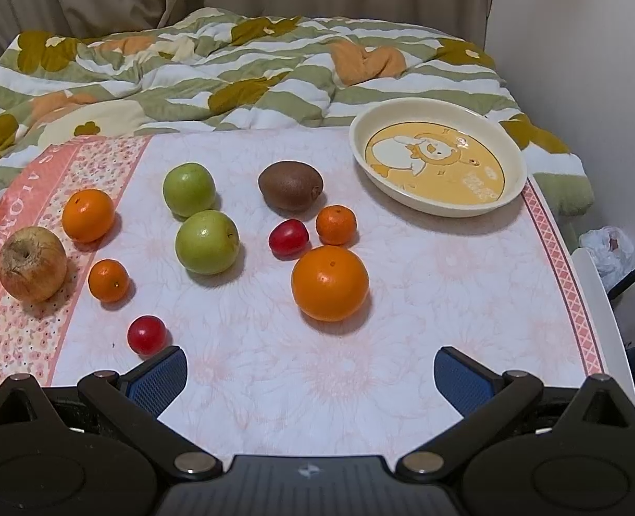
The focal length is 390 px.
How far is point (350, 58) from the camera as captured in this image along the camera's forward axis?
2.990 ft

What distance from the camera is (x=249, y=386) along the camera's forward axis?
0.270 metres

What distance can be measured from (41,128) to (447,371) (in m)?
1.035

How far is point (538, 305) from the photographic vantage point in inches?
12.14

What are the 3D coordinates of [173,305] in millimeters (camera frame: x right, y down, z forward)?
(-122, 40, 312)

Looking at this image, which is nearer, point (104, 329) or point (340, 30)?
point (104, 329)

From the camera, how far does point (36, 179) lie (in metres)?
0.409

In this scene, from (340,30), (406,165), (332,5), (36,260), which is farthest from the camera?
(332,5)

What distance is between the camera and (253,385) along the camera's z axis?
10.67 inches

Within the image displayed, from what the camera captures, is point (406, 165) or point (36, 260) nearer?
point (36, 260)

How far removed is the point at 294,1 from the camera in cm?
127.6

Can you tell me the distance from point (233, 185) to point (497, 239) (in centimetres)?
27.8

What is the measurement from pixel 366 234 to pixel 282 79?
0.632 m

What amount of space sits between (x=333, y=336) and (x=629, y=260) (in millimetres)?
746

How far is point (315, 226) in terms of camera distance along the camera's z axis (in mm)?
346

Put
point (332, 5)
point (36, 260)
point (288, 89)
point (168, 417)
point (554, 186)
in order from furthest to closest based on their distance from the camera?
point (332, 5)
point (288, 89)
point (554, 186)
point (36, 260)
point (168, 417)

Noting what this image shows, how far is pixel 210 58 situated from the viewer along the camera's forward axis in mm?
1017

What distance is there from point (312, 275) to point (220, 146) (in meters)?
0.246

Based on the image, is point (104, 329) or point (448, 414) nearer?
point (448, 414)

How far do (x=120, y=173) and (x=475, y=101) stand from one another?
801 millimetres

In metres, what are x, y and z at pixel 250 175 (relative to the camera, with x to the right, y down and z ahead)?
(-0.072, -0.089, 0.410)

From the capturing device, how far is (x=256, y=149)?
43.7 cm

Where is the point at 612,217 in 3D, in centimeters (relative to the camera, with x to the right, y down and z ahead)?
(69.1, -9.4, 71.2)
